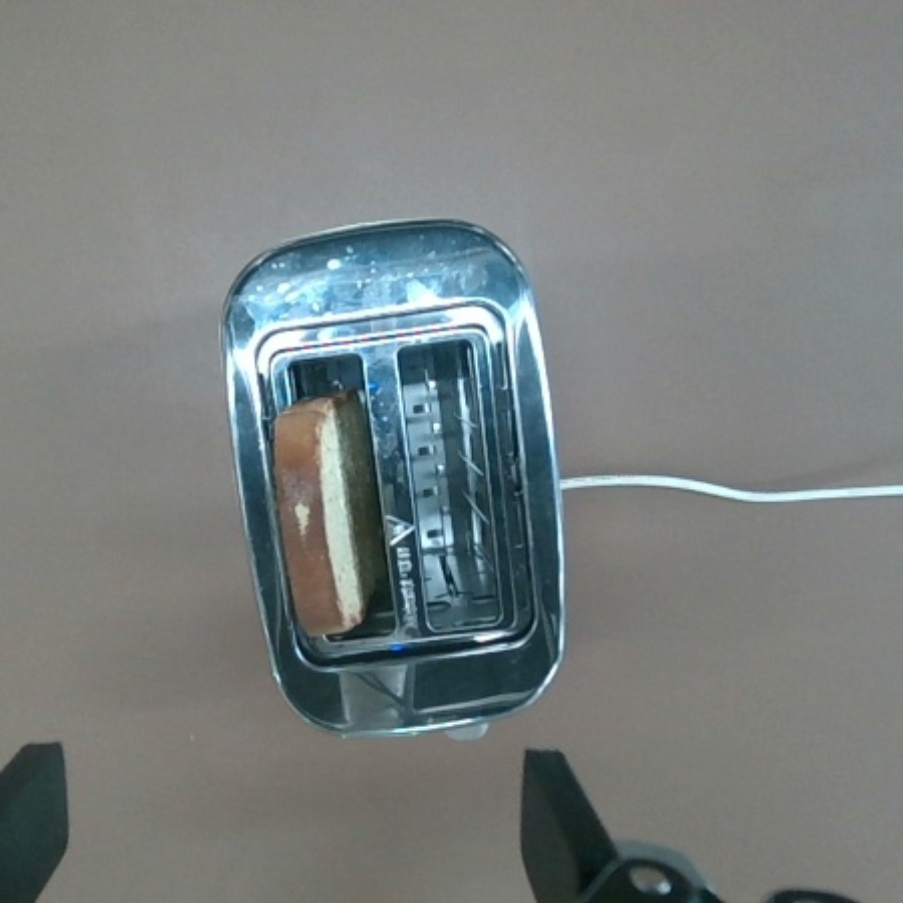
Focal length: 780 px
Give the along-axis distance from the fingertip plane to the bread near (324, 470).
~18 cm
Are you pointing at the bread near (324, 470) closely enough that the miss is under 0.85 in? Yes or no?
No
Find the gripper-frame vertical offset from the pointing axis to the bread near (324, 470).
Up 5 cm
